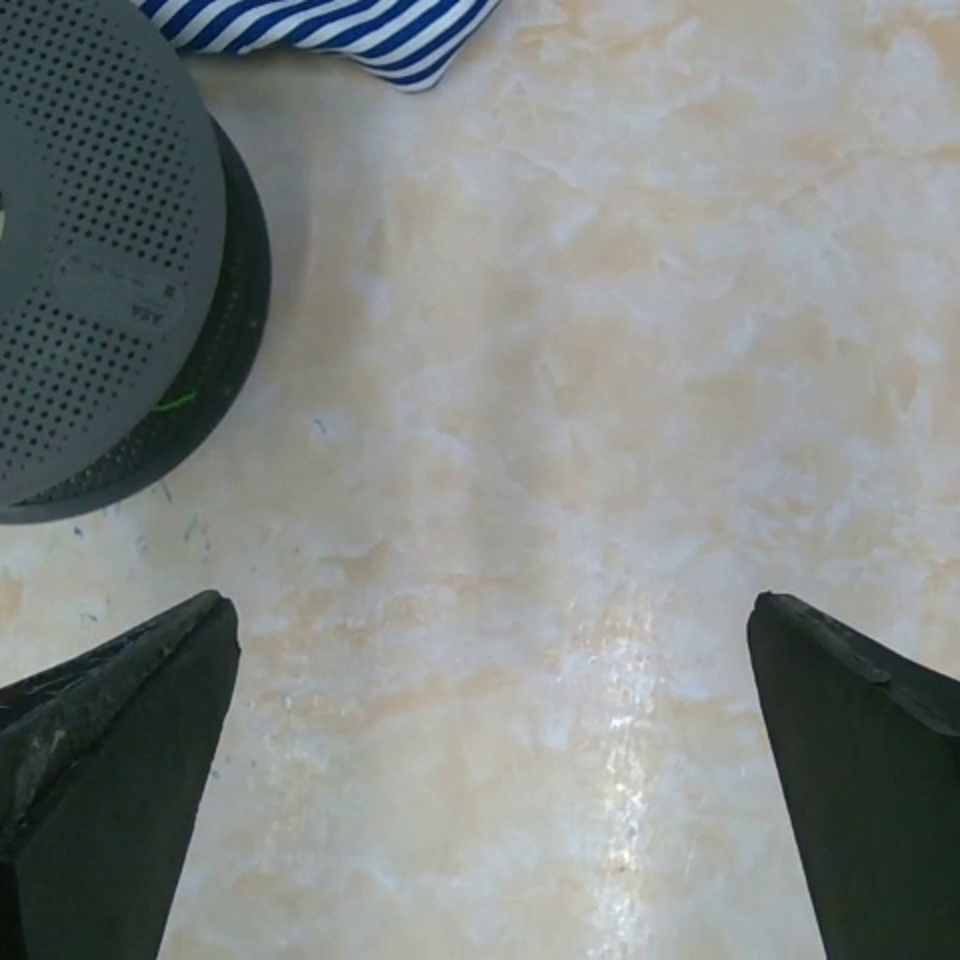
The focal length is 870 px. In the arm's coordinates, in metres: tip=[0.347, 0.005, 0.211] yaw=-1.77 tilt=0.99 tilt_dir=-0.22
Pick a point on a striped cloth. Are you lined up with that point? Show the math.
Striped cloth: at (399, 39)
Spot straight below the gripper: (487, 597)
Gap right in the image ≈ -0.037 m
Gap up in the image ≈ 0.212 m
Image right, in the arm's axes = (cos(yaw), sin(yaw)) = (cos(-1.77), sin(-1.77)) = (-0.198, -0.980)
Image up, in the arm's axes = (-sin(yaw), cos(yaw)) = (0.980, -0.198)
Move = gap right × image right + gap up × image up = -0.037 × (-0.198, -0.980) + 0.212 × (0.980, -0.198) = (0.215, -0.006) m
Target = tip + move = (0.347, 0.005) + (0.215, -0.006) = (0.562, -0.001) m
Length of the move = √(0.215² + (-0.006)²) = 0.215 m
Lined up (within 0.02 m)? 0.215 ≥ 0.02, so no
